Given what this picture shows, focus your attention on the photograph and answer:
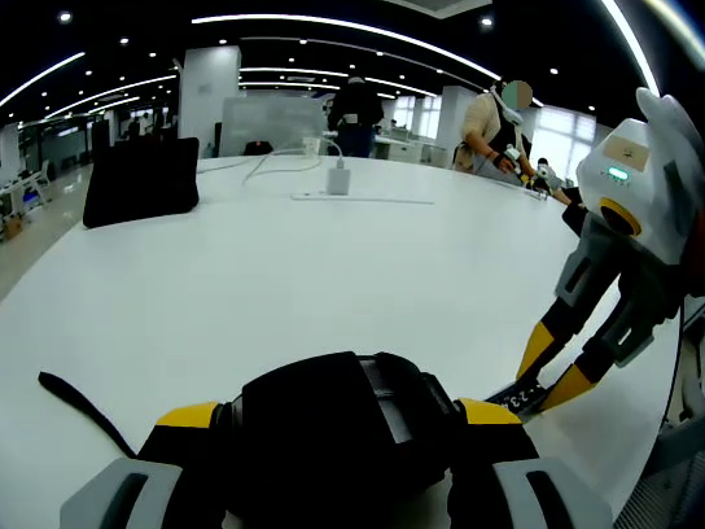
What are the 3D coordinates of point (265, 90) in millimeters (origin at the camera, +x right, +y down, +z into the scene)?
(-1960, -4017, 5154)

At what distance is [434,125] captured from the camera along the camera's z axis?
5545mm

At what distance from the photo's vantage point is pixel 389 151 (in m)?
3.228

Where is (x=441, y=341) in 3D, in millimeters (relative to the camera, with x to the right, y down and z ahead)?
(73, 62, 210)

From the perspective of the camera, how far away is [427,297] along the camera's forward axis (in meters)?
0.264

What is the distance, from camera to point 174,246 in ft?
0.954

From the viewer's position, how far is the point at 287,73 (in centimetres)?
498.7

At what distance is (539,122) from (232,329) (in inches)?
263.01

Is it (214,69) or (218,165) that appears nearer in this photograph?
(218,165)

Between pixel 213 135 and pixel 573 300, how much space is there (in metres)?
5.165

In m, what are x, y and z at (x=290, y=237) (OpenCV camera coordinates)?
(-0.078, -0.034, 0.344)

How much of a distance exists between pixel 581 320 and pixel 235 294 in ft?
0.909

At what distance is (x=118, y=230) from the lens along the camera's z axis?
0.318 meters

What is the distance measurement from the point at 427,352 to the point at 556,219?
3.065 feet

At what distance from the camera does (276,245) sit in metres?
0.320

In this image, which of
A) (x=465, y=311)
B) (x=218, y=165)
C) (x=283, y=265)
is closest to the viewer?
(x=465, y=311)

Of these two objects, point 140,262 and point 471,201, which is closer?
point 140,262

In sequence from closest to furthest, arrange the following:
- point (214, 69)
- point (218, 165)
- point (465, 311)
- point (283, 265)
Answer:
point (465, 311) → point (283, 265) → point (218, 165) → point (214, 69)

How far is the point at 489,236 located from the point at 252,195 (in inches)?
17.72

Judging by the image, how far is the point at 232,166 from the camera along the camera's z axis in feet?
2.465

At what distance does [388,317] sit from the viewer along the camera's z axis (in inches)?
9.08

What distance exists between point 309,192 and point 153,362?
448 mm
